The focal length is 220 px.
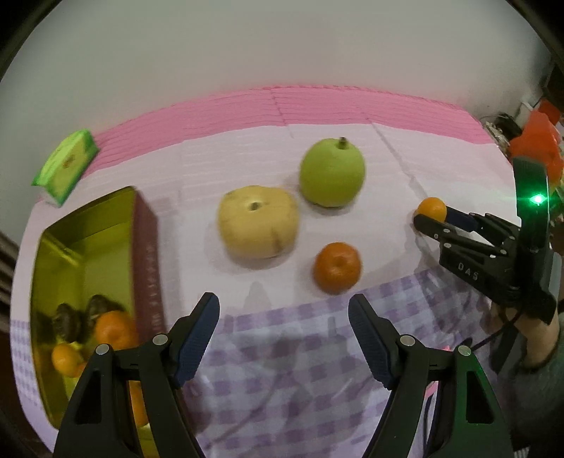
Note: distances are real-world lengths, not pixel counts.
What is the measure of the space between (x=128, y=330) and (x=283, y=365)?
0.13 m

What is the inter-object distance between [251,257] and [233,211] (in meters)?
0.04

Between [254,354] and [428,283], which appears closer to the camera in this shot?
[254,354]

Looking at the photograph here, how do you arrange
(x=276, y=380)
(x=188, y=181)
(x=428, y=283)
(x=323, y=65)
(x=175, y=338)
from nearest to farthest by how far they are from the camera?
(x=175, y=338)
(x=276, y=380)
(x=428, y=283)
(x=188, y=181)
(x=323, y=65)

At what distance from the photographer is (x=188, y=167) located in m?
0.24

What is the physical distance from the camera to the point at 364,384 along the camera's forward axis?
0.14m

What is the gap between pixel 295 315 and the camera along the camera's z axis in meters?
0.17

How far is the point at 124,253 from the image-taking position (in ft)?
0.60

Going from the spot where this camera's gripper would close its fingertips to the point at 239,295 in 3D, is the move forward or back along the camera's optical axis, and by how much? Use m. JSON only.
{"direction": "forward", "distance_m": 0.043}

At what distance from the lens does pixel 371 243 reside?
19.9cm

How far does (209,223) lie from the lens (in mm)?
206

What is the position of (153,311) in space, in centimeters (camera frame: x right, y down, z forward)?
(-10.1, 5.8, 14.1)

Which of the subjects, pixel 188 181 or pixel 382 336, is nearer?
pixel 382 336

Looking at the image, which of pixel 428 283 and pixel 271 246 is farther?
pixel 428 283

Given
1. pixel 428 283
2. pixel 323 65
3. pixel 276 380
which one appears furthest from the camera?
pixel 323 65

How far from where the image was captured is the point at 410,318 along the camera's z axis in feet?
0.54

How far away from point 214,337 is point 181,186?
6.72 inches

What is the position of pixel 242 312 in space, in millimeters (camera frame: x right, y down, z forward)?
(-32, 60, 166)

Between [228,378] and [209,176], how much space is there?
0.690 feet

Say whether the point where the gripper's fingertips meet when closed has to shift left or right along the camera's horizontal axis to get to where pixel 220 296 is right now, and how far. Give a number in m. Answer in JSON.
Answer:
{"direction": "left", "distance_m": 0.051}

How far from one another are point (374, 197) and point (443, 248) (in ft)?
0.35

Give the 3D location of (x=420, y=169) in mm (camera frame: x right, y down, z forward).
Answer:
(198, -98, 255)

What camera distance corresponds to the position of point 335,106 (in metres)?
0.33

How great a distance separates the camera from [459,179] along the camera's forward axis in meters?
0.26

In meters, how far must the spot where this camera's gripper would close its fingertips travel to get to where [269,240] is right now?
0.04

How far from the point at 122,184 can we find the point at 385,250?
336mm

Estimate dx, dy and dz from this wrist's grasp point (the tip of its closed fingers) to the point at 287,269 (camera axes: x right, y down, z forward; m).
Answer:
(0.005, -0.007, 0.054)
